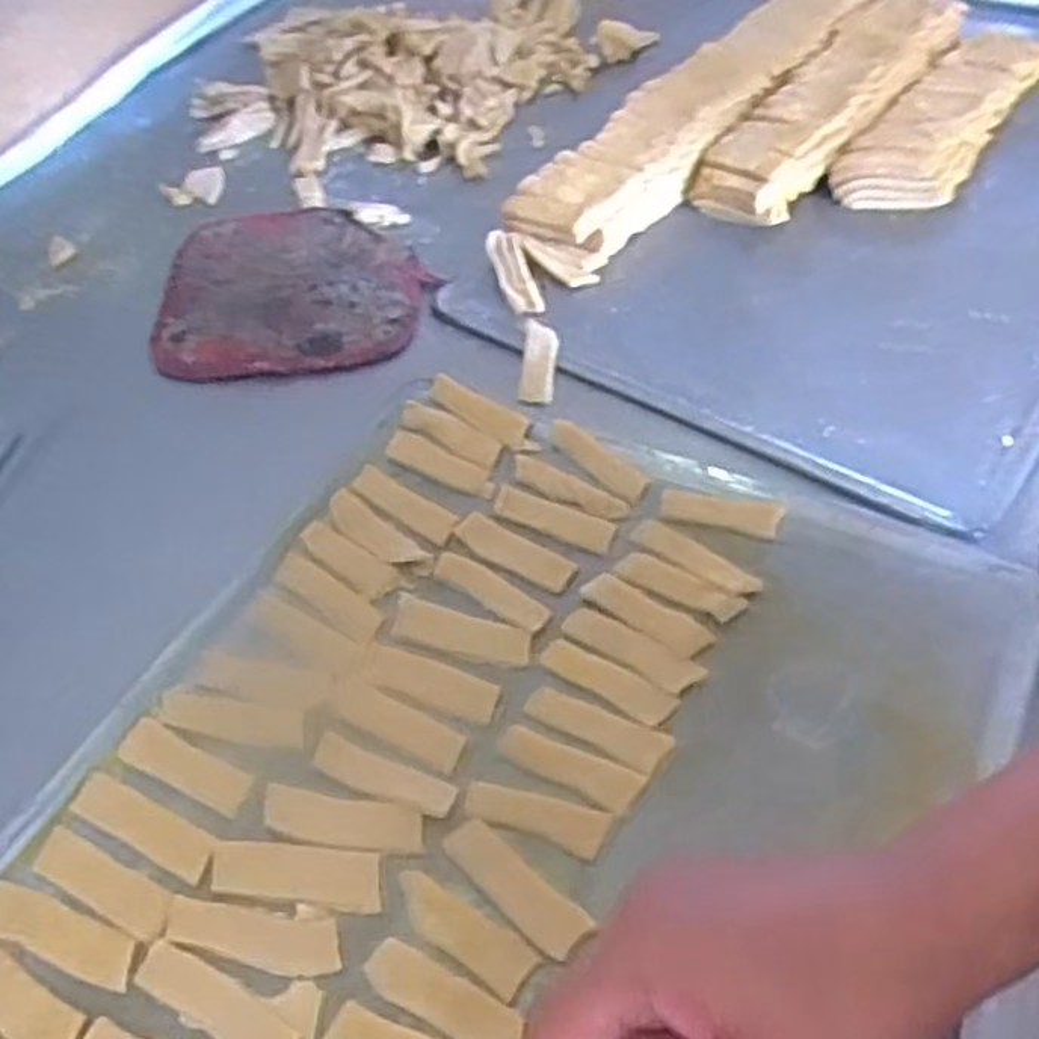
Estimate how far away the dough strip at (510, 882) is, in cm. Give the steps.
Edge pixels: (456, 828), (577, 944)
Actual size ≈ 6.1 cm
Size in pixels = √((577 − 456)² + (944 − 828)²) = 168 px
Focal length ≈ 1020 px
Distance from the camera = focal length × actual size / size in pixels = 1020 × 6.1 / 168 = 37.0 cm
